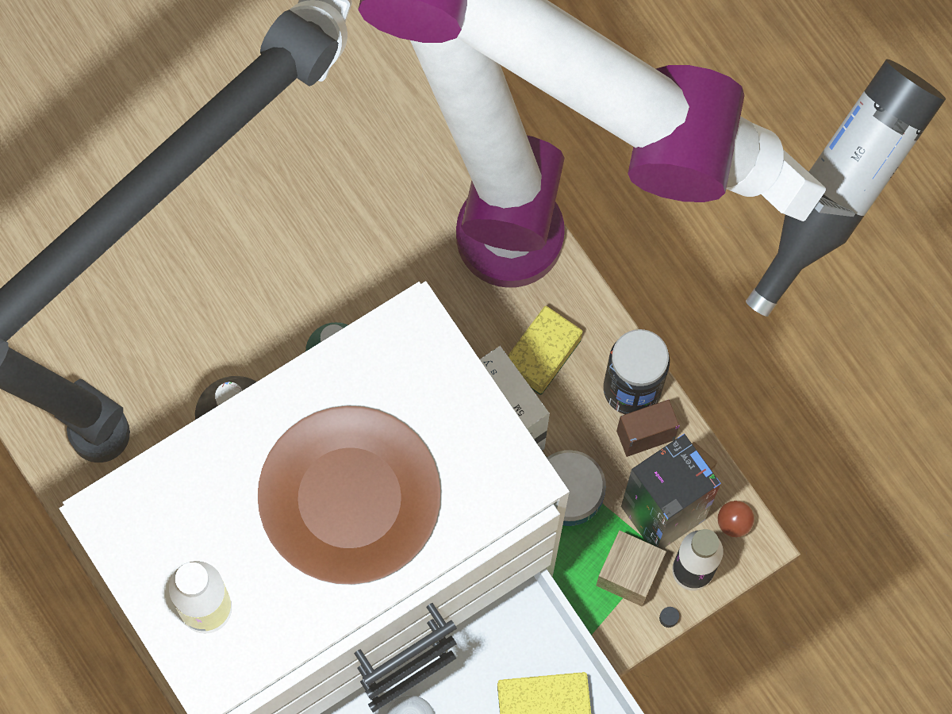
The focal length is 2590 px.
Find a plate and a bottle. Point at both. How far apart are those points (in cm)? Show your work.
Plate: at (348, 495), depth ~ 257.1 cm
Bottle: at (852, 173), depth ~ 273.6 cm
Difference in the image plane ~ 62.0 cm
Depth difference = 273.6 - 257.1 = 16.5 cm
Total distance = sqrt(difference in the image plane**2 + depth difference**2) = sqrt(62.0**2 + 16.5**2) = 64.2 cm
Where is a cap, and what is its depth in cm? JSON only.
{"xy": [669, 616], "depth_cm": 299.6}
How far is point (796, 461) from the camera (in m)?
4.006
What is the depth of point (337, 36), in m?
2.673
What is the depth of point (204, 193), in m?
3.151
